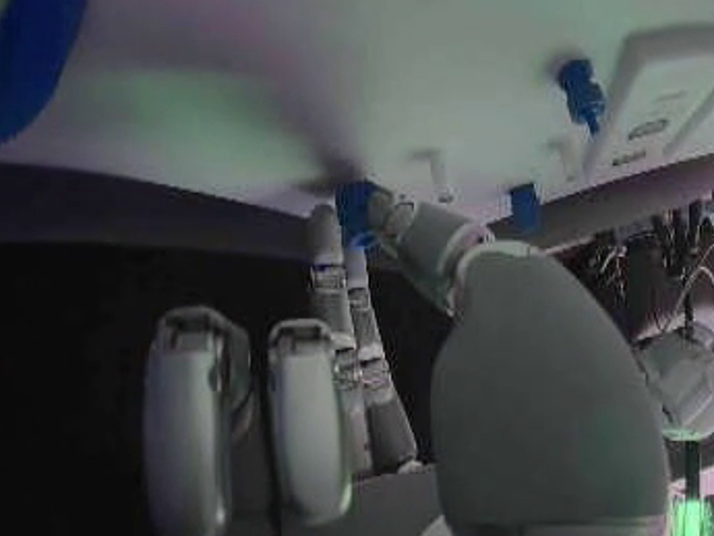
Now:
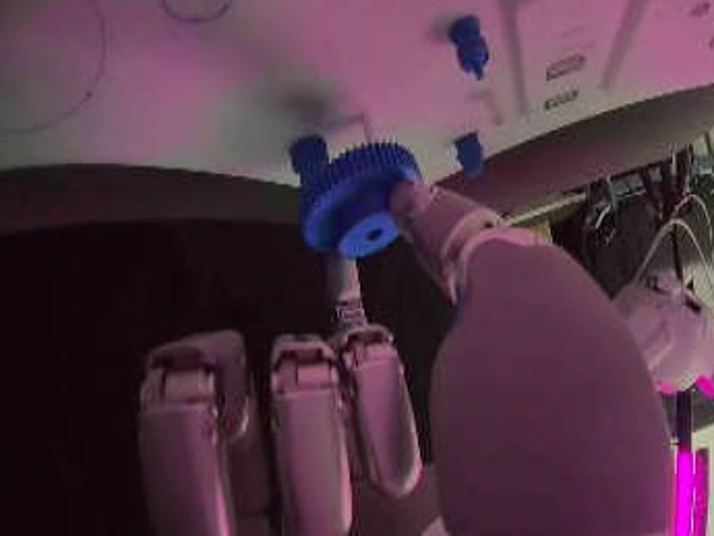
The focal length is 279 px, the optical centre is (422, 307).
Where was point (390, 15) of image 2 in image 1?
[515, 37]
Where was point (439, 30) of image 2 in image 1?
[551, 70]
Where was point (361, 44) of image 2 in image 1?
[468, 65]
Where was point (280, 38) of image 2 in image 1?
[375, 27]
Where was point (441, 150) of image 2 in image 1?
[494, 197]
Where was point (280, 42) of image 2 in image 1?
[373, 33]
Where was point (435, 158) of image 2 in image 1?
[486, 205]
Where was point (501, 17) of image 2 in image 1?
[615, 71]
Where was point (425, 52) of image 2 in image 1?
[527, 93]
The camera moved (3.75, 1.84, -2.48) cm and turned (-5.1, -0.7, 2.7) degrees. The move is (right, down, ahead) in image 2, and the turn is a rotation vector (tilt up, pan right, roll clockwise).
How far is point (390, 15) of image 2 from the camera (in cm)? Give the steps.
Same point in image 1: (515, 37)
Lens distortion: too large to triangulate
Depth: about 8.4 cm
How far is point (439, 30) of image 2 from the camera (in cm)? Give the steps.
Same point in image 1: (551, 70)
Lens distortion: too large to triangulate
Depth: about 9.7 cm
